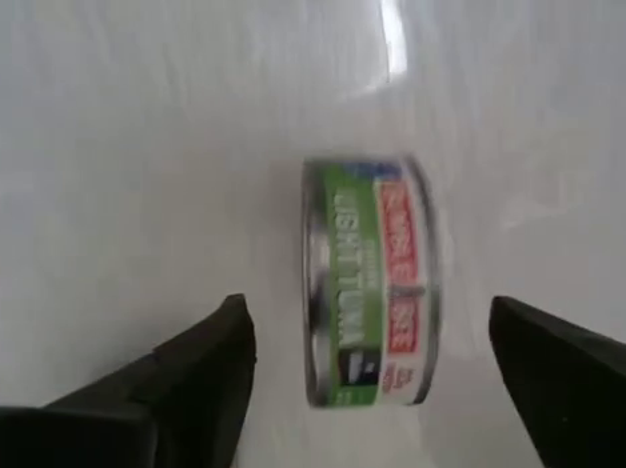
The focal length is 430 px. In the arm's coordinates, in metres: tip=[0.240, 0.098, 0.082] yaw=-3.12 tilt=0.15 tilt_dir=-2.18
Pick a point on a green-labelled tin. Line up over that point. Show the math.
Green-labelled tin: pixel (369, 232)
Where the gripper would land: (379, 310)
Error right in the picture: about -0.003 m
Error up in the picture: about 0.019 m
Picture right, in the arm's axes = (cos(yaw), sin(yaw)) = (cos(-3.12), sin(-3.12)) = (-1.000, -0.022)
Picture up, in the arm's axes = (-sin(yaw), cos(yaw)) = (0.022, -1.000)
Move = error right * picture right + error up * picture up = -0.003 * (-1.000, -0.022) + 0.019 * (0.022, -1.000) = (0.003, -0.019) m
Goal = tip + move = (0.240, 0.098) + (0.003, -0.019) = (0.243, 0.079) m
Length of the move = sqrt(0.003^2 + (-0.019)^2) = 0.019 m
Lined up before the move (within 0.02 m)? 0.019 < 0.02, so yes
